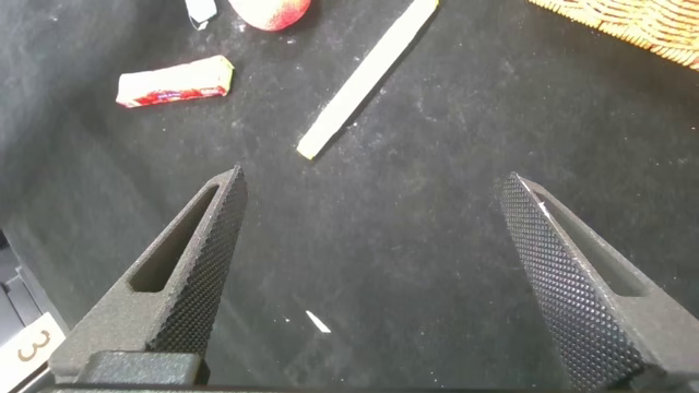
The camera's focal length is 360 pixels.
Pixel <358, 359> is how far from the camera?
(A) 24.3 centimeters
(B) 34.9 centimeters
(A)
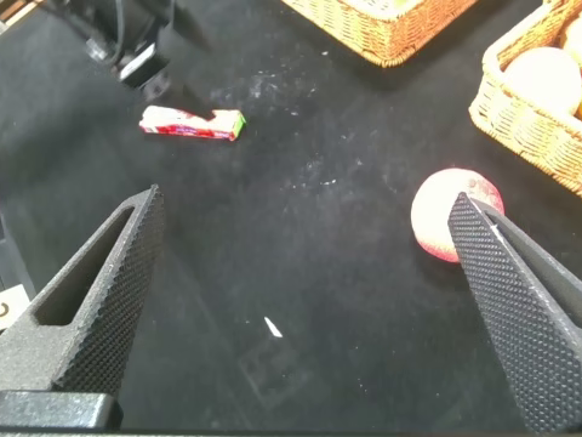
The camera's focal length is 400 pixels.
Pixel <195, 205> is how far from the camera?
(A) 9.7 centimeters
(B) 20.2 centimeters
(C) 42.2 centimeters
(C)
